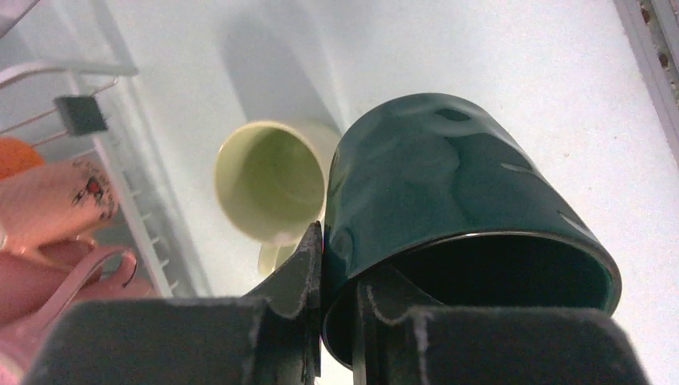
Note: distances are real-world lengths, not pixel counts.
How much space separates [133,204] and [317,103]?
0.603 feet

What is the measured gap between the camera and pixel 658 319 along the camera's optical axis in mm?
287

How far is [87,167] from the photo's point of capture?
1.010ft

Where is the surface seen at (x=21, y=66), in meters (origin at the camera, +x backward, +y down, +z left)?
(-0.256, -0.095, 0.240)

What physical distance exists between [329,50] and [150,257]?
0.24m

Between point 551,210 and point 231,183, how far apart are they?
0.22 meters

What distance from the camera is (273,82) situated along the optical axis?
1.006 feet

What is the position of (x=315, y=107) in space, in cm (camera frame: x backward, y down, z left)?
(-30.4, -7.5, 2.4)

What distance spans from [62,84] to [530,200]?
0.45 meters

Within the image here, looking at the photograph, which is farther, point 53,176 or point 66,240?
point 66,240

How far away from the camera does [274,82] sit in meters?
0.31

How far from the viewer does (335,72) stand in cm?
29.2

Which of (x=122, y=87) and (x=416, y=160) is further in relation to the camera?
(x=122, y=87)

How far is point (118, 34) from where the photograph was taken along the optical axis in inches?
12.99

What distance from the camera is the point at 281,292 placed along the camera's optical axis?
80 mm

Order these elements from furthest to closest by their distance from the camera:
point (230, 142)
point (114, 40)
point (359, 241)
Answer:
point (114, 40) → point (230, 142) → point (359, 241)

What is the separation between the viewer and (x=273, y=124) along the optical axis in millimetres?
224

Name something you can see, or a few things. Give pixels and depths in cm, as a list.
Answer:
- dark teal cup (448,200): 9.5 cm
